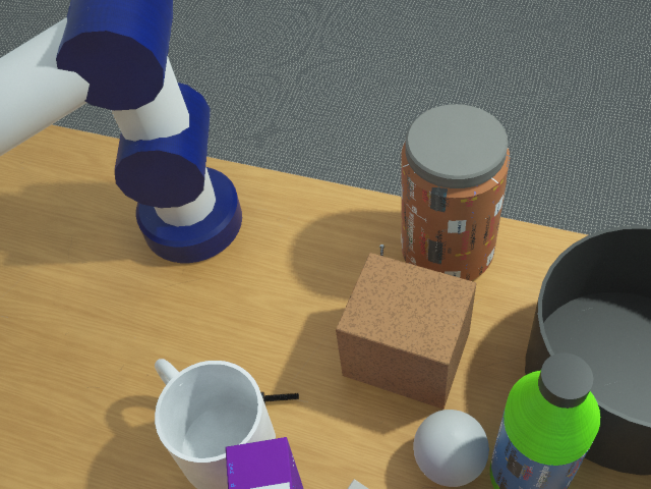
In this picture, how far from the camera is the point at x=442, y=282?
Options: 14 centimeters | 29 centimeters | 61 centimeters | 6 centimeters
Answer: 61 centimeters
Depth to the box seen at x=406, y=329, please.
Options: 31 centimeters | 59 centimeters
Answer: 59 centimeters
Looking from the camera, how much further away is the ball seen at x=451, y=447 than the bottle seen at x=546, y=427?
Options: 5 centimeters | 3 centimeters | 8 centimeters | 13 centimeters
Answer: 8 centimeters
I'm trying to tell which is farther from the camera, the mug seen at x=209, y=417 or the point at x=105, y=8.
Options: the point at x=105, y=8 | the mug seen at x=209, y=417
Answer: the mug seen at x=209, y=417
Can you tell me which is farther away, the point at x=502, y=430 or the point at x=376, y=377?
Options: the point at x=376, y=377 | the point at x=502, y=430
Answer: the point at x=376, y=377
